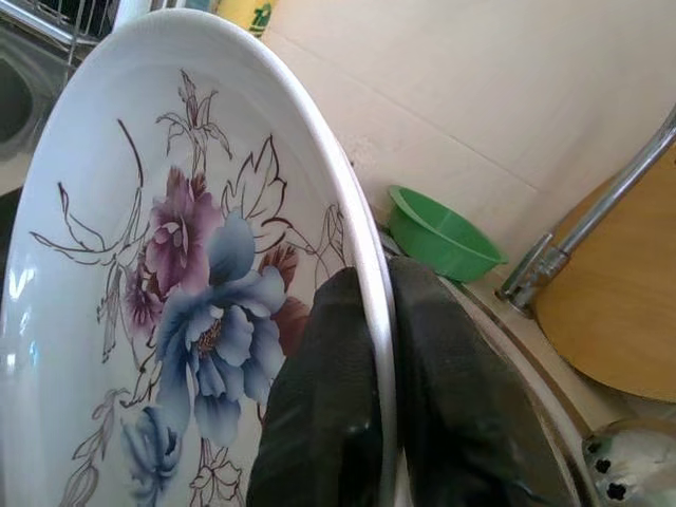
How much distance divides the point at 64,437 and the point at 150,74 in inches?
5.76

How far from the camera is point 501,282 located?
551mm

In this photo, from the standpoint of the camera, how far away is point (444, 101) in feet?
1.644

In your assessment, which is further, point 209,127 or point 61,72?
point 61,72

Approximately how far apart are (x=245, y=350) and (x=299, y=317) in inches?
0.90

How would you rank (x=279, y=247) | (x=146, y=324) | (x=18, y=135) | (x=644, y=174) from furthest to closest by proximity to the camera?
(x=644, y=174), (x=18, y=135), (x=146, y=324), (x=279, y=247)

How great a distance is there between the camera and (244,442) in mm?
125

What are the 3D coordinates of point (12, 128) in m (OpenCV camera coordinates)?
(-0.222, -0.082, 0.290)

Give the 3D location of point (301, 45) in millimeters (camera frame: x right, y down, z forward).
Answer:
(-41, -224, 471)

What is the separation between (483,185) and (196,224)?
1.534 ft

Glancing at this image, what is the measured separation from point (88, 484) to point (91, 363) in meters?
0.045

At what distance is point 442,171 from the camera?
0.542 metres

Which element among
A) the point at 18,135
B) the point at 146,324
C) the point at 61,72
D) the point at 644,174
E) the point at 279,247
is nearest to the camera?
the point at 279,247

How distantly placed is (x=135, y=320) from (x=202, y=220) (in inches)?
2.11

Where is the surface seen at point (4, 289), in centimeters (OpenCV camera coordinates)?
(-14.1, 1.7, 18.0)

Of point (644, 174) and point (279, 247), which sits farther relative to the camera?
point (644, 174)

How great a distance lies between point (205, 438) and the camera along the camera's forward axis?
0.135 meters

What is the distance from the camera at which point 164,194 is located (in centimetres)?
16.2

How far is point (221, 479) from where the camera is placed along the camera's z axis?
12.9 centimetres

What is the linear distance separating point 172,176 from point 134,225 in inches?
1.16

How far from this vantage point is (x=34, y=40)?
0.381m

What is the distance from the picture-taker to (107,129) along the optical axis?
162 millimetres

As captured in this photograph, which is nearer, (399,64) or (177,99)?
(177,99)
